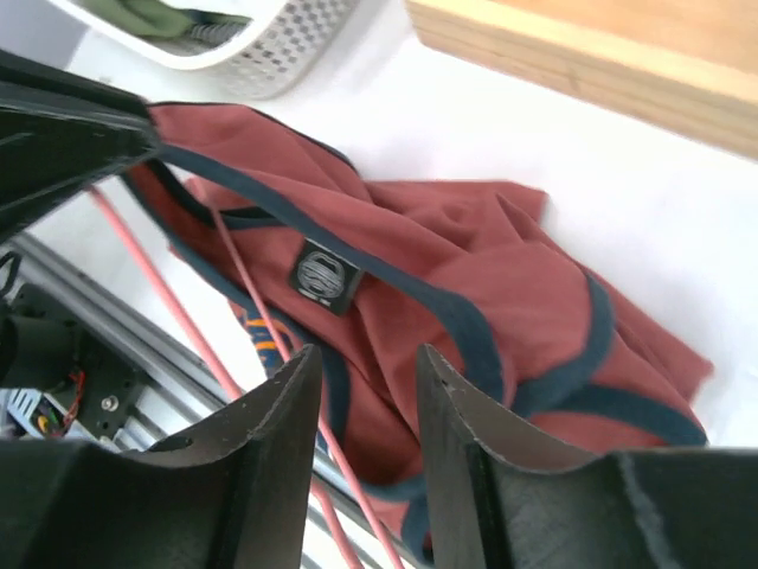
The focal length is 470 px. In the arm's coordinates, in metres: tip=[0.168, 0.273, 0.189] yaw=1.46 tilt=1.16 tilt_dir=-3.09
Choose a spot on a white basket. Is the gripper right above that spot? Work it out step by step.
White basket: at (264, 59)
Going straight down, the gripper lands at: (466, 381)
Gap right in the image ≈ -0.132 m
Gap up in the image ≈ 0.243 m
Image right, in the arm's axes = (cos(yaw), sin(yaw)) = (cos(1.46), sin(1.46)) = (0.111, 0.994)
Image up, in the arm's axes = (-sin(yaw), cos(yaw)) = (-0.994, 0.111)
Move = gap right × image right + gap up × image up = -0.132 × (0.111, 0.994) + 0.243 × (-0.994, 0.111) = (-0.256, -0.104) m
Target = tip + move = (0.168, 0.273) + (-0.256, -0.104) = (-0.088, 0.169) m
Distance to move = √((-0.256)² + (-0.104)²) = 0.276 m
Lined up (within 0.02 m)? 0.276 ≥ 0.02, so no
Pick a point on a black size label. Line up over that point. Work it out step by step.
Black size label: at (322, 275)
Going straight down, the gripper lands at: (466, 381)
Gap right in the image ≈ -0.060 m
Gap up in the image ≈ 0.055 m
Image right, in the arm's axes = (cos(yaw), sin(yaw)) = (cos(1.46), sin(1.46)) = (0.111, 0.994)
Image up, in the arm's axes = (-sin(yaw), cos(yaw)) = (-0.994, 0.111)
Move = gap right × image right + gap up × image up = -0.060 × (0.111, 0.994) + 0.055 × (-0.994, 0.111) = (-0.061, -0.054) m
Target = tip + move = (0.168, 0.273) + (-0.061, -0.054) = (0.107, 0.219) m
Distance to move = √((-0.061)² + (-0.054)²) = 0.081 m
Lined up before moving (within 0.02 m)? 0.081 ≥ 0.02, so no
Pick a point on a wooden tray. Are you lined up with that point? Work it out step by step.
Wooden tray: at (672, 64)
Going straight down, the gripper lands at: (466, 381)
Gap right in the image ≈ 0.133 m
Gap up in the image ≈ 0.165 m
Image right, in the arm's axes = (cos(yaw), sin(yaw)) = (cos(1.46), sin(1.46)) = (0.111, 0.994)
Image up, in the arm's axes = (-sin(yaw), cos(yaw)) = (-0.994, 0.111)
Move = gap right × image right + gap up × image up = 0.133 × (0.111, 0.994) + 0.165 × (-0.994, 0.111) = (-0.149, 0.151) m
Target = tip + move = (0.168, 0.273) + (-0.149, 0.151) = (0.019, 0.424) m
Distance to move = √((-0.149)² + 0.151²) = 0.212 m
Lined up (within 0.02 m)? 0.212 ≥ 0.02, so no
